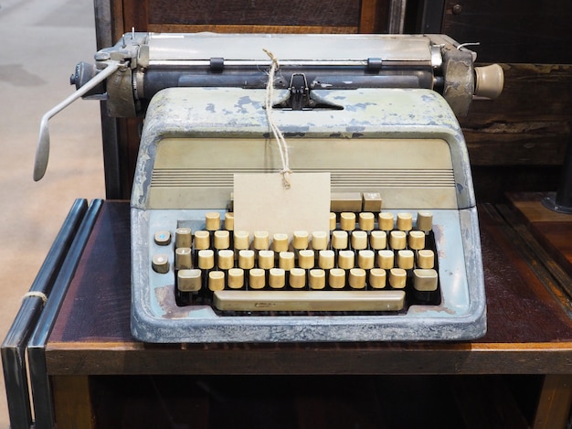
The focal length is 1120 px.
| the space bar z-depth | 106.0 cm |
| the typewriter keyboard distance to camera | 107.7 cm |
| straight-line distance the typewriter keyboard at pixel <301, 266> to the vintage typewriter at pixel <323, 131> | 13.3 cm |
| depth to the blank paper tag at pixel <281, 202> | 109.0 cm |
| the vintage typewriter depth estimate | 108.6 cm |
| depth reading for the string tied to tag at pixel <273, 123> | 108.6 cm |
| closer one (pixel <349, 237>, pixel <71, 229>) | pixel <349, 237> |
